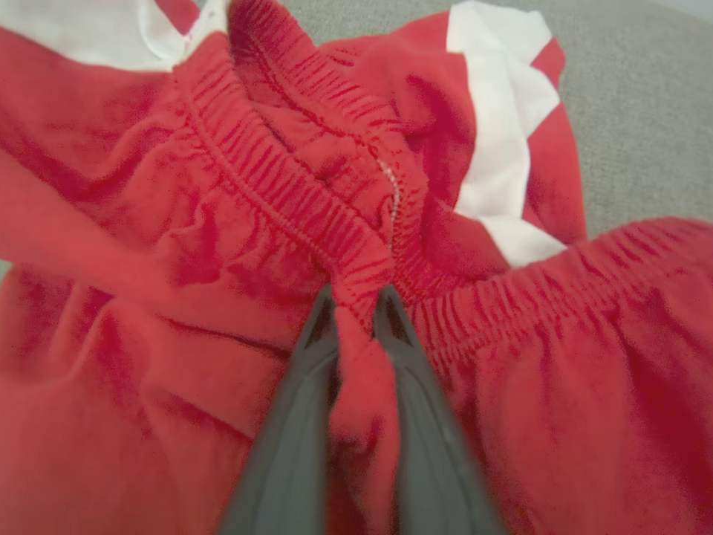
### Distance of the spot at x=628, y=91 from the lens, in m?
around 0.145 m

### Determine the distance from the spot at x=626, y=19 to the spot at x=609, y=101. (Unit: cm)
around 6.5 cm

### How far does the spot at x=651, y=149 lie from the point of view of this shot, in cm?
around 13.2 cm

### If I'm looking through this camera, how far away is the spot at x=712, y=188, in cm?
around 12.6 cm

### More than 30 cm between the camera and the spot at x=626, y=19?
no

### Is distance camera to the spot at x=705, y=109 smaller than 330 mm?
yes

